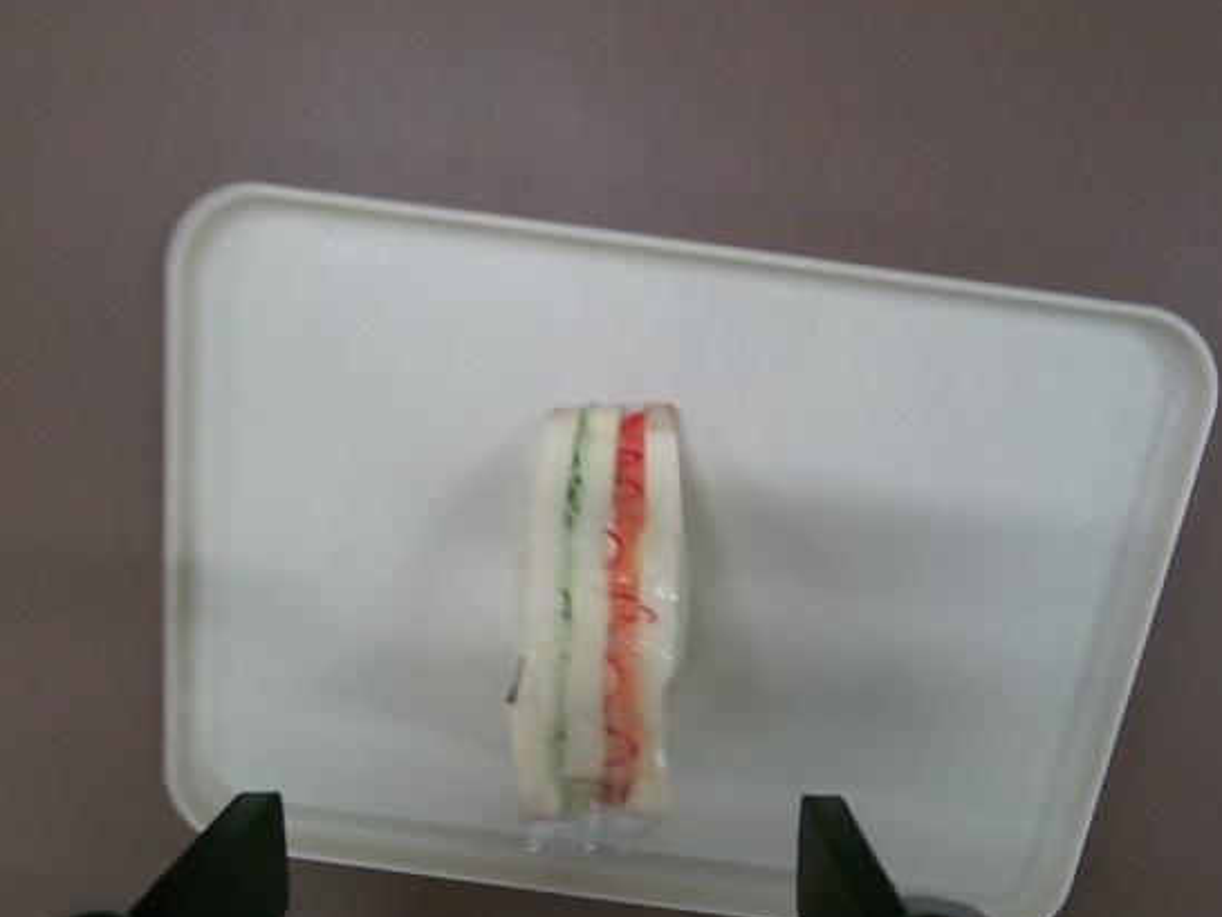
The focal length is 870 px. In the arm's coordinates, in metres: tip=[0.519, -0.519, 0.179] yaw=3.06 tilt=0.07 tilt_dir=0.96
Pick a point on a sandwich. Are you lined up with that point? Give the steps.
Sandwich: at (608, 617)
Spot straight below the gripper: (587, 602)
Gap right in the image ≈ 0.007 m
Gap up in the image ≈ -0.004 m
Image right, in the arm's axes = (cos(yaw), sin(yaw)) = (cos(3.06), sin(3.06)) = (-0.997, 0.082)
Image up, in the arm's axes = (-sin(yaw), cos(yaw)) = (-0.082, -0.997)
Move = gap right × image right + gap up × image up = 0.007 × (-0.997, 0.082) + (-0.004) × (-0.082, -0.997) = (-0.007, 0.005) m
Goal = tip + move = (0.519, -0.519) + (-0.007, 0.005) = (0.512, -0.514) m
Distance to move = √((-0.007)² + 0.005²) = 0.009 m
Lined up (within 0.02 m)? 0.009 < 0.02, so yes
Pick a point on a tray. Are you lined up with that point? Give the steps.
Tray: at (942, 516)
Spot straight below the gripper: (587, 602)
Gap right in the image ≈ 0.132 m
Gap up in the image ≈ 0.018 m
Image right, in the arm's axes = (cos(yaw), sin(yaw)) = (cos(3.06), sin(3.06)) = (-0.997, 0.082)
Image up, in the arm's axes = (-sin(yaw), cos(yaw)) = (-0.082, -0.997)
Move = gap right × image right + gap up × image up = 0.132 × (-0.997, 0.082) + 0.018 × (-0.082, -0.997) = (-0.133, -0.007) m
Goal = tip + move = (0.519, -0.519) + (-0.133, -0.007) = (0.386, -0.526) m
Distance to move = √((-0.133)² + (-0.007)²) = 0.133 m
Lined up (within 0.02 m)? 0.133 ≥ 0.02, so no
